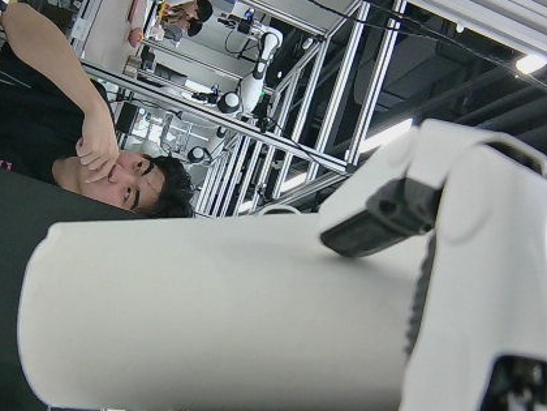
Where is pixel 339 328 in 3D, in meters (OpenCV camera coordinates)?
(0.013, 0.024, 0.120)

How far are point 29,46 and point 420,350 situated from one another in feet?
3.921

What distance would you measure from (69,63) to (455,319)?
1157 mm

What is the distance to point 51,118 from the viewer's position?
1.320 m

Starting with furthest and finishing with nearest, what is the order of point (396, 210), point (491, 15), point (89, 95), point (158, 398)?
point (89, 95) → point (491, 15) → point (158, 398) → point (396, 210)

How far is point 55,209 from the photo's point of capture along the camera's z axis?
2.213 ft

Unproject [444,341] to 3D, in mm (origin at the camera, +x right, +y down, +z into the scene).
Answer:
(24, 19, 87)

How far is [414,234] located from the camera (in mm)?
108

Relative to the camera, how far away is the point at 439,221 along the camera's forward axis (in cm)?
9.7

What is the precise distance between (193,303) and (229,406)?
2.4cm

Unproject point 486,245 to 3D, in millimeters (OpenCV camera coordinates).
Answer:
(30, 6, 88)

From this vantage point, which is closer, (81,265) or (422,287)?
(422,287)

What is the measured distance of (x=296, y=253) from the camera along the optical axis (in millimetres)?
129

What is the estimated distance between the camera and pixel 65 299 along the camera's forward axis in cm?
13.2

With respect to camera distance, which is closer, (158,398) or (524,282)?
(524,282)

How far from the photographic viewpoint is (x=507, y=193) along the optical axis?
0.299 ft

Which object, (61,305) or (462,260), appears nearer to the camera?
(462,260)

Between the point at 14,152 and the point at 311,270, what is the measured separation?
4.194 ft

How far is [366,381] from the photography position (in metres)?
0.120

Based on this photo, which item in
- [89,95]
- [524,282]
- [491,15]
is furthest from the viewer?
[89,95]

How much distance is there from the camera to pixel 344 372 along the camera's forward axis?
120mm

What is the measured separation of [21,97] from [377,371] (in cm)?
134.7

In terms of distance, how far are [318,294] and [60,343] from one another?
0.059m
